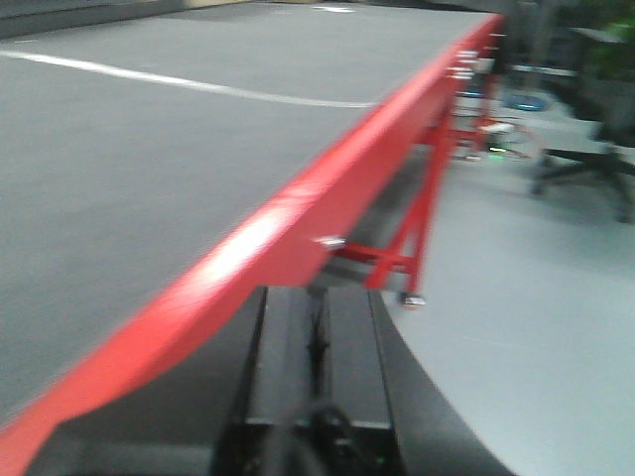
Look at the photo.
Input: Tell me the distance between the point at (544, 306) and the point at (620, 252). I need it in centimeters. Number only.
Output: 59.6
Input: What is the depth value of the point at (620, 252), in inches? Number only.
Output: 79.8
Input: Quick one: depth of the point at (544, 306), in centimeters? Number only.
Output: 170.1
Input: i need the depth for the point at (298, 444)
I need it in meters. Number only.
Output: 0.077
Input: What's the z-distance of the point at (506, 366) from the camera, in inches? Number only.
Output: 57.1
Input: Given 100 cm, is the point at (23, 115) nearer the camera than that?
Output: yes
